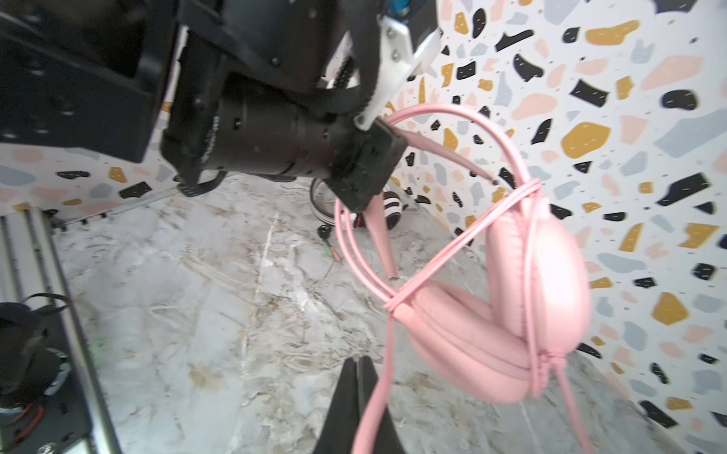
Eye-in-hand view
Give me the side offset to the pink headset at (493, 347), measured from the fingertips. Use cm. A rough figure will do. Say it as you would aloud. Ten centimetres to the right
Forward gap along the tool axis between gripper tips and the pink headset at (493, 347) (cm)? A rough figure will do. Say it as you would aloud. Six centimetres
